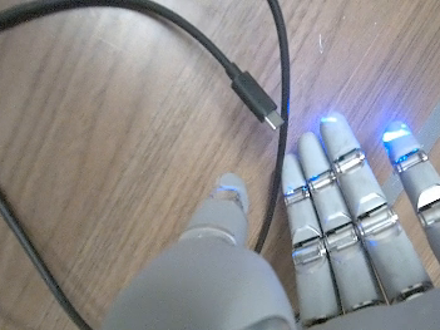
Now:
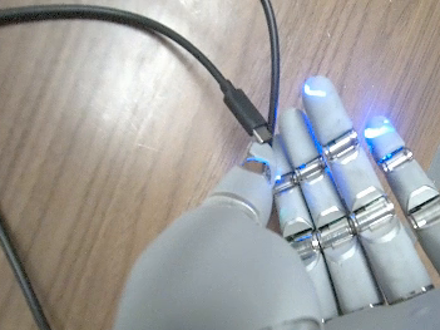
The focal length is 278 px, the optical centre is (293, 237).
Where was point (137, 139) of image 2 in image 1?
[97, 30]
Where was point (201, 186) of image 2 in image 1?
[170, 101]
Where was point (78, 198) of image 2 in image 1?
[26, 87]
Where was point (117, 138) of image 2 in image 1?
[73, 23]
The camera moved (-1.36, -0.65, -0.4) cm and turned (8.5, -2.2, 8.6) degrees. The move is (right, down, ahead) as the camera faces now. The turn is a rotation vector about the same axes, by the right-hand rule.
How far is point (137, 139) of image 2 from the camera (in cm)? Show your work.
Same point in image 1: (97, 30)
Lens distortion: small, but non-square pixels can throw off triangulation
Estimated depth ~ 14.7 cm
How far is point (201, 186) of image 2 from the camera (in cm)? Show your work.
Same point in image 1: (170, 101)
Lens distortion: small, but non-square pixels can throw off triangulation
Estimated depth ~ 16.1 cm
